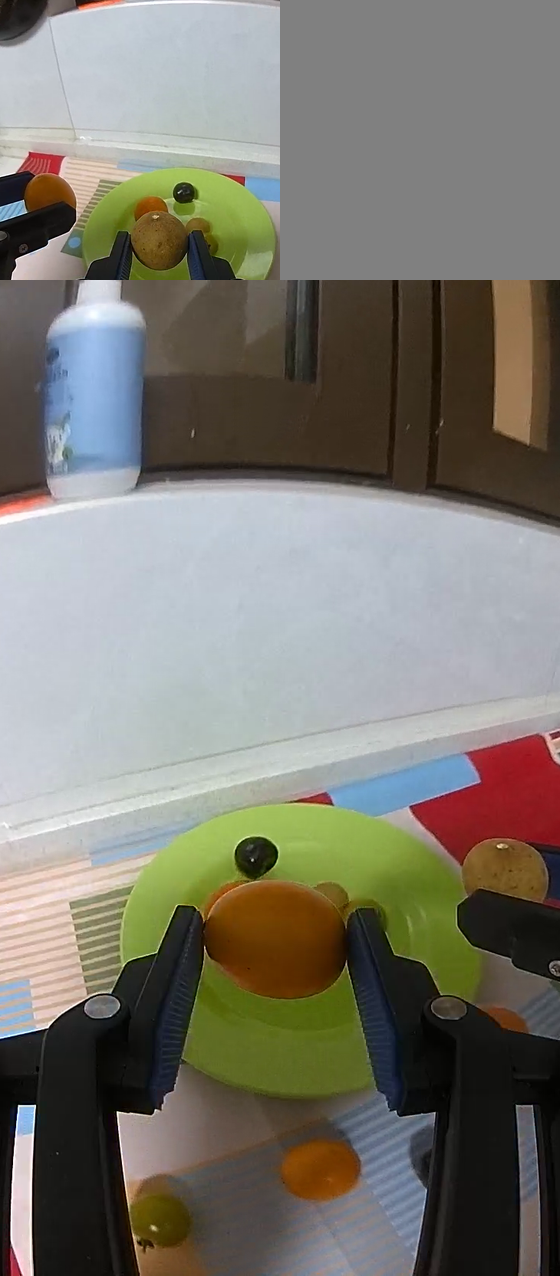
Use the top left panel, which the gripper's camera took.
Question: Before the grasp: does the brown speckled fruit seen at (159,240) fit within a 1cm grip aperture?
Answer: Nope

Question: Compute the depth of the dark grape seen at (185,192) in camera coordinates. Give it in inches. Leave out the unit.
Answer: 12.6

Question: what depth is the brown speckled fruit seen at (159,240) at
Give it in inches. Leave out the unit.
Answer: 4.2

